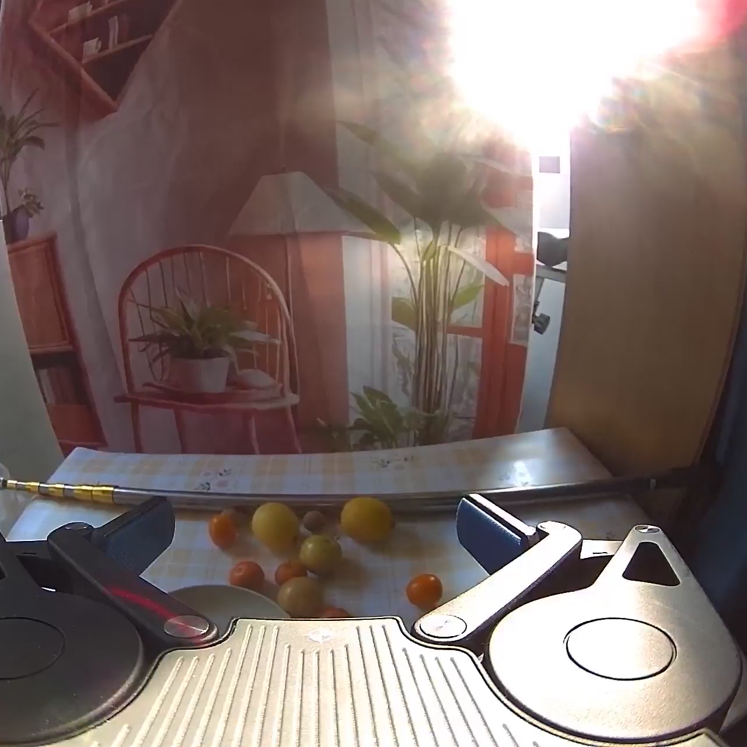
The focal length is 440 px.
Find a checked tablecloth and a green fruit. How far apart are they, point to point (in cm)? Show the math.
Checked tablecloth: pixel (453, 473), depth ≈ 63.7 cm
Green fruit: pixel (320, 553), depth ≈ 46.9 cm
Gap in the image plane ≈ 21.1 cm
Depth gap = 63.7 - 46.9 = 16.8 cm
Distance = sqrt(gap in the image plane^2 + depth gap^2) = sqrt(21.1^2 + 16.8^2) = 27.0 cm
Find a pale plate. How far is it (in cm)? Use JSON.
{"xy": [225, 601], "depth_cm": 43.3}
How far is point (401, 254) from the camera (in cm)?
80.9
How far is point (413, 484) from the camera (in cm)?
62.5
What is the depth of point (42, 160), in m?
0.778
